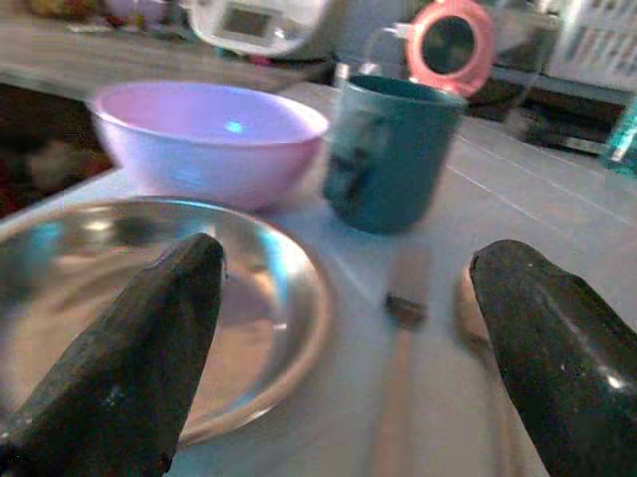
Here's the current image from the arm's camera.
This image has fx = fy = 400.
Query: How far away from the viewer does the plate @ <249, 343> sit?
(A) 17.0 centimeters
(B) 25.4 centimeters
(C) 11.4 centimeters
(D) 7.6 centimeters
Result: A
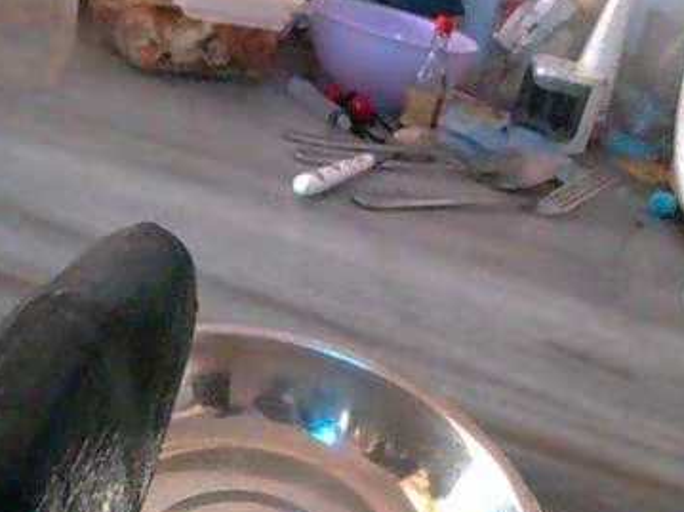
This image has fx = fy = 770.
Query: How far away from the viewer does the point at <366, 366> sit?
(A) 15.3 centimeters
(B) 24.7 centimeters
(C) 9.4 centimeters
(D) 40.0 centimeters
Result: B
